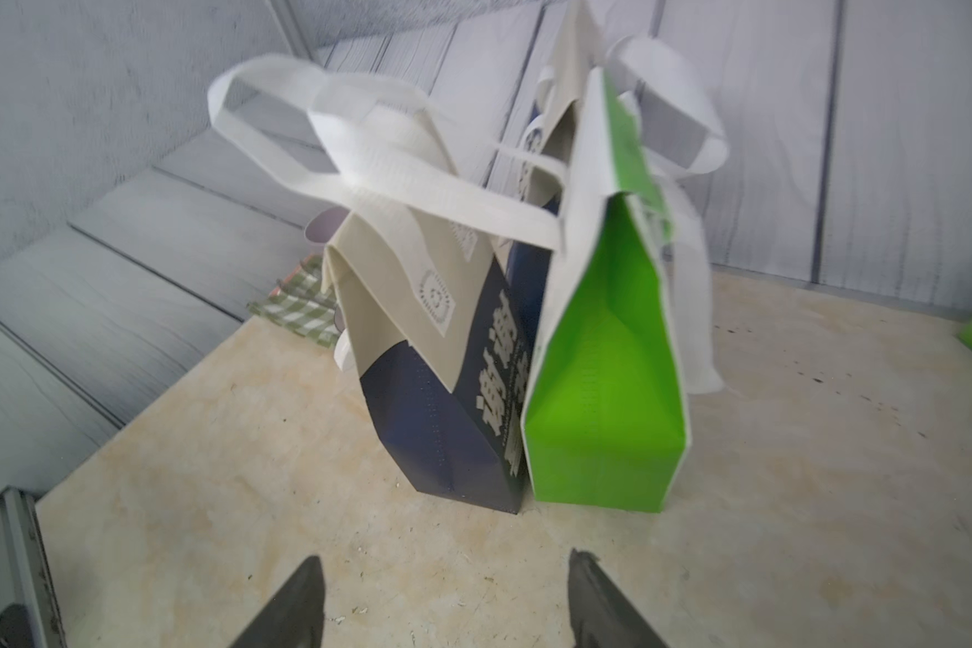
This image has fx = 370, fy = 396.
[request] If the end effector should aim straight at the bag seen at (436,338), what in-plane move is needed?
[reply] 0.3 inches left and 0.2 inches up in the end effector's frame.
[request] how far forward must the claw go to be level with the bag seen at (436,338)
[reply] Approximately 4.4 inches.
